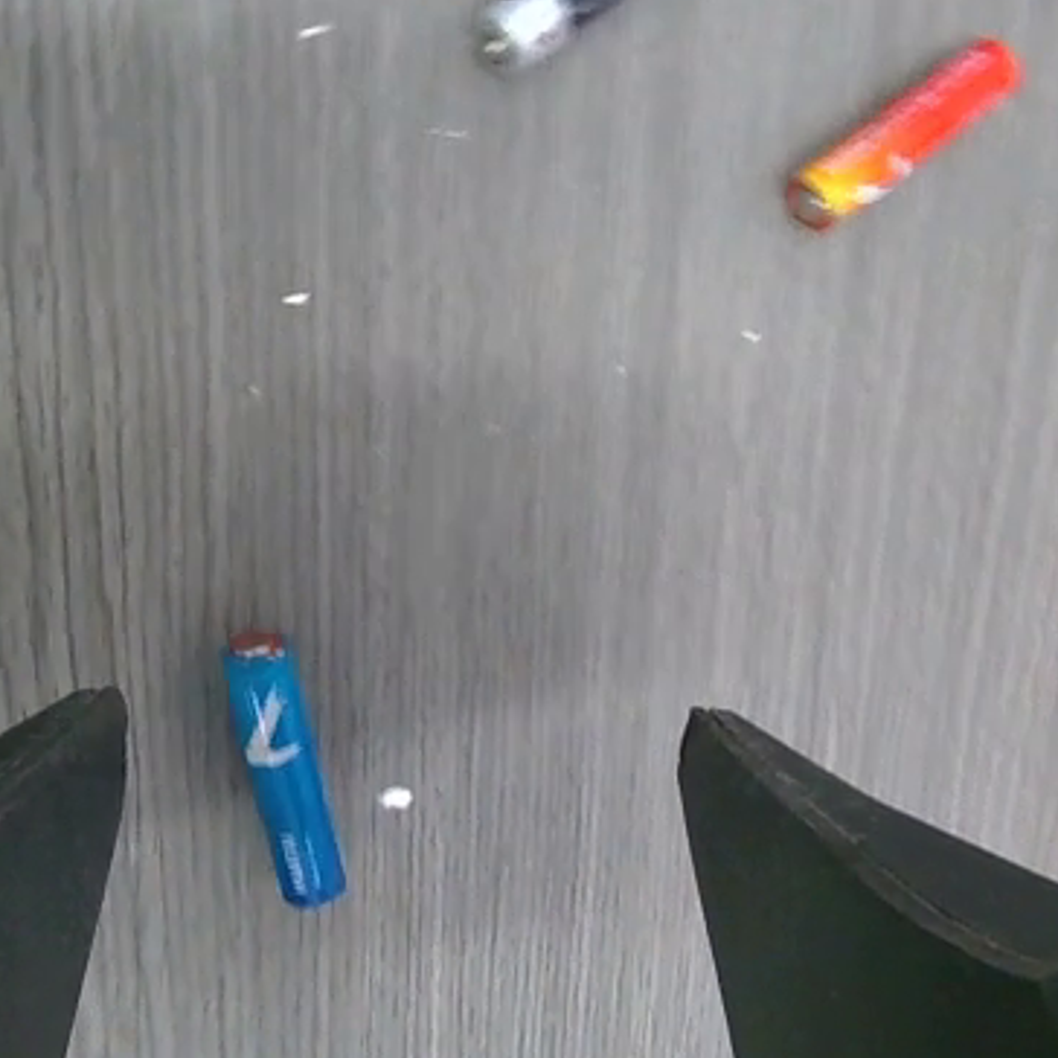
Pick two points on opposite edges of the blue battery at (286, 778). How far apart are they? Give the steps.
Real size ~ 4.4 cm
Endpoints: (246, 631), (321, 902)
Size in pixels = sqrt((321 - 246)**2 + (902 - 631)**2) = 281 px
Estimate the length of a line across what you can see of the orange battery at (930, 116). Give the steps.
Real size ~ 4.5 cm
Endpoints: (795, 217), (1014, 54)
Size in pixels = sqrt((1014 - 795)**2 + (217 - 54)**2) = 273 px
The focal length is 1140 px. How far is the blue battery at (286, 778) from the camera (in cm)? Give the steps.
Distance = focal length * real size / size in pixels = 1140 * 4.4 / 281 = 17.9 cm
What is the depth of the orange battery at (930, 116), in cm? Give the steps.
Distance = focal length * real size / size in pixels = 1140 * 4.5 / 273 = 18.8 cm
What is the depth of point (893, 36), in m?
0.183
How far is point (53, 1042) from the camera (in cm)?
12.3
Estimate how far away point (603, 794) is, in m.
0.201
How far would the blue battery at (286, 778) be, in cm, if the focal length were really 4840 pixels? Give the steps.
Distance = focal length * real size / size in pixels = 4840 * 4.4 / 281 = 75.8 cm
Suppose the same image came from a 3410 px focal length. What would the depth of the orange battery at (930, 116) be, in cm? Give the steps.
Distance = focal length * real size / size in pixels = 3410 * 4.5 / 273 = 56.2 cm
